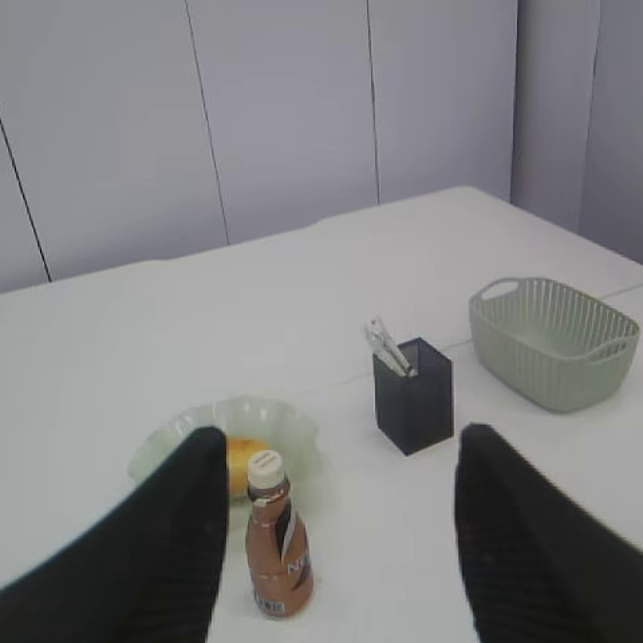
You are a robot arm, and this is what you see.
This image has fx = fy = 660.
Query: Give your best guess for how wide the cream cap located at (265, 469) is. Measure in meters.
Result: I'd say 0.030 meters.
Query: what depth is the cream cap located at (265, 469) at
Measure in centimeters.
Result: Looks like 54.3 centimeters.
